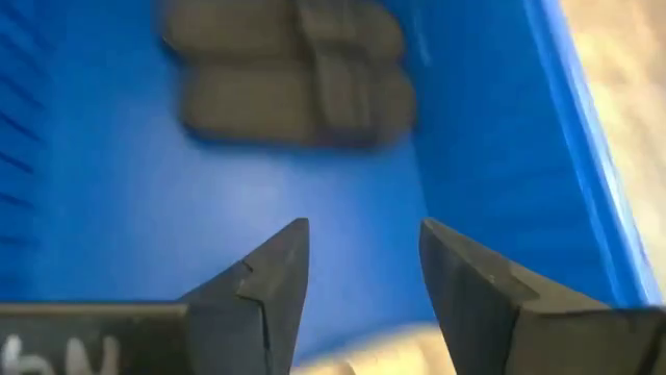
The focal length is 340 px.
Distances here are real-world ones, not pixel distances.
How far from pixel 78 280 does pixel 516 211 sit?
382mm

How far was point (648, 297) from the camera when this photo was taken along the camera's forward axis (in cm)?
19.4

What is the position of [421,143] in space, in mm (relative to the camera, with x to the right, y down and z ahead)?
(104, -49, 387)

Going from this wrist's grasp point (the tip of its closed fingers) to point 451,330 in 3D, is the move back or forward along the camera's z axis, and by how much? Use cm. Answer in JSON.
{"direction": "back", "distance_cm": 2.3}

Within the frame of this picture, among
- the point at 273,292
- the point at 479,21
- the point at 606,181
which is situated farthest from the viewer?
the point at 479,21

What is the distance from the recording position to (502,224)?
284mm

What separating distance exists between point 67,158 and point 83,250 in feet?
0.295

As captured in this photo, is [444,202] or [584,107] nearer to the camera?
[584,107]

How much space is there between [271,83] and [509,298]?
13.14 inches

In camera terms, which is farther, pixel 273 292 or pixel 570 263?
pixel 570 263

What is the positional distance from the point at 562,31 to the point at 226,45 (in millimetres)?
302

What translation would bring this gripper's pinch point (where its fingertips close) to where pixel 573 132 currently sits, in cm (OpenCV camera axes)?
(15.1, -5.4, 11.3)

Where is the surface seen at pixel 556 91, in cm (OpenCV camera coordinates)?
(15.7, -6.6, 23.2)

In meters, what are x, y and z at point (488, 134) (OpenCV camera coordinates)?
(0.135, -0.043, 0.287)

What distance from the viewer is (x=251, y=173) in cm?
36.1

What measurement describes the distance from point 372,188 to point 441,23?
18.7 cm

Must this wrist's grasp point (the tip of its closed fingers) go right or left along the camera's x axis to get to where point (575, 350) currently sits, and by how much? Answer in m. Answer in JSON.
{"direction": "right", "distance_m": 0.026}

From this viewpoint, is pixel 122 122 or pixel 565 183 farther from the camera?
pixel 122 122

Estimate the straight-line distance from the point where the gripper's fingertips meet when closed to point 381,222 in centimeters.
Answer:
27.1

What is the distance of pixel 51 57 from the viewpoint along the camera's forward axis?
322mm

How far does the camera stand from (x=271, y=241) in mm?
87

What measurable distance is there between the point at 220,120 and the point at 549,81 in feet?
0.938

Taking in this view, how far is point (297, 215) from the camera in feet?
1.181

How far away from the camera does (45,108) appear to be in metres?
0.308

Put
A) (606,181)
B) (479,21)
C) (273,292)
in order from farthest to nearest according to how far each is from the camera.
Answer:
1. (479,21)
2. (606,181)
3. (273,292)

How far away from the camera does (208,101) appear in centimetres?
34.2

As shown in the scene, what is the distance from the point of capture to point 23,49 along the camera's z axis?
0.289 metres
